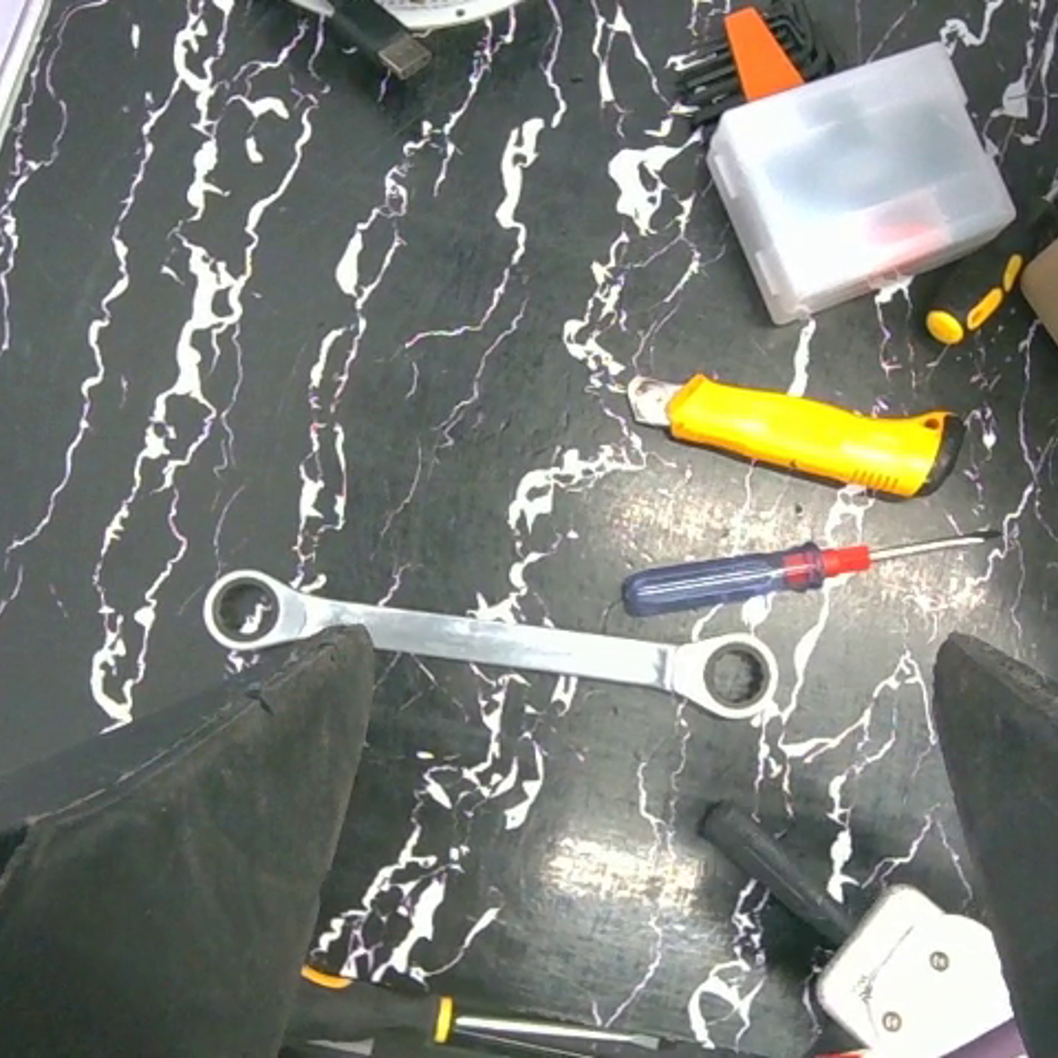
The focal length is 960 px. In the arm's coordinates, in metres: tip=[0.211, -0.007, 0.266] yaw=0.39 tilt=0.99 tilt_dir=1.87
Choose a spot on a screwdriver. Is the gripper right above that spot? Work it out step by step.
Screwdriver: pixel (710, 583)
Going straight down, the gripper lands at: (574, 646)
Gap right in the image ≈ 0.055 m
Gap up in the image ≈ 0.026 m
Image right, in the arm's axes = (cos(yaw), sin(yaw)) = (cos(0.39), sin(0.39)) = (0.925, 0.380)
Image up, in the arm's axes = (-sin(yaw), cos(yaw)) = (-0.380, 0.925)
Move = gap right · image right + gap up · image up = 0.055 · (0.925, 0.380) + 0.026 · (-0.380, 0.925) = (0.041, 0.045) m
Target = tip + move = (0.211, -0.007) + (0.041, 0.045) = (0.252, 0.038) m
Distance to move = √(0.041² + 0.045²) = 0.061 m
Lined up (within 0.02 m)? 0.061 ≥ 0.02, so no
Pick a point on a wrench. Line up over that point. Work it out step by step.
Wrench: pixel (263, 616)
Going straight down, the gripper lands at: (574, 646)
Gap right in the image ≈ -0.125 m
Gap up in the image ≈ 0.011 m
Image right, in the arm's axes = (cos(yaw), sin(yaw)) = (cos(0.39), sin(0.39)) = (0.925, 0.380)
Image up, in the arm's axes = (-sin(yaw), cos(yaw)) = (-0.380, 0.925)
Move = gap right · image right + gap up · image up = -0.125 · (0.925, 0.380) + 0.011 · (-0.380, 0.925) = (-0.120, -0.037) m
Target = tip + move = (0.211, -0.007) + (-0.120, -0.037) = (0.091, -0.044) m
Distance to move = √((-0.120)² + (-0.037)²) = 0.126 m
Lined up before the move (within 0.02 m)? 0.126 ≥ 0.02, so no
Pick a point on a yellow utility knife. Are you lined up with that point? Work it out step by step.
Yellow utility knife: pixel (891, 457)
Going straight down, the gripper lands at: (574, 646)
Gap right in the image ≈ 0.131 m
Gap up in the image ≈ 0.079 m
Image right, in the arm's axes = (cos(yaw), sin(yaw)) = (cos(0.39), sin(0.39)) = (0.925, 0.380)
Image up, in the arm's axes = (-sin(yaw), cos(yaw)) = (-0.380, 0.925)
Move = gap right · image right + gap up · image up = 0.131 · (0.925, 0.380) + 0.079 · (-0.380, 0.925) = (0.091, 0.123) m
Target = tip + move = (0.211, -0.007) + (0.091, 0.123) = (0.302, 0.116) m
Distance to move = √(0.091² + 0.123²) = 0.153 m
Lined up (within 0.02 m)? 0.153 ≥ 0.02, so no
